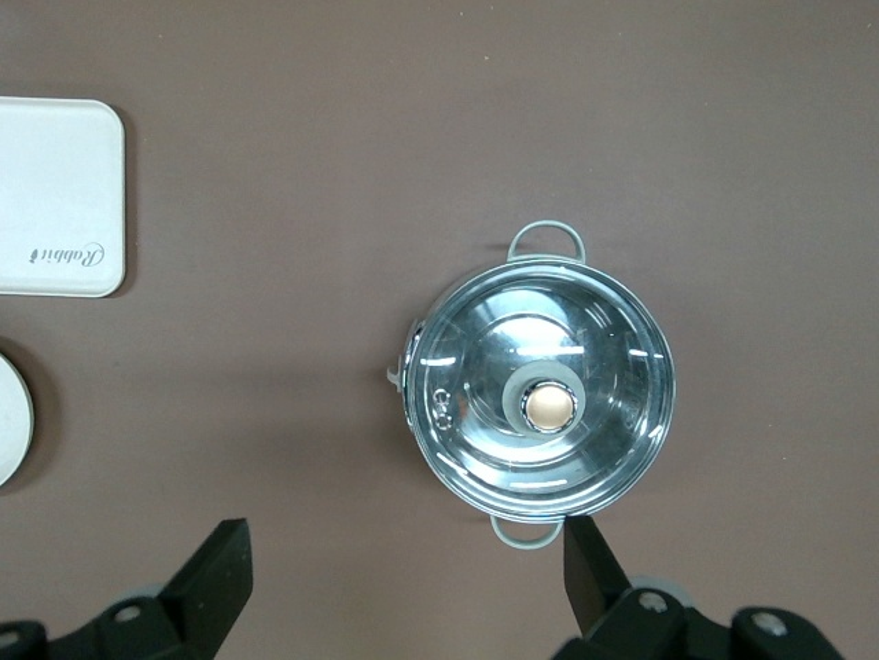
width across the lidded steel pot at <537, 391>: 0.242m
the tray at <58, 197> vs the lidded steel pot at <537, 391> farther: the tray
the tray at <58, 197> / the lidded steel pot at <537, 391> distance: 0.581m
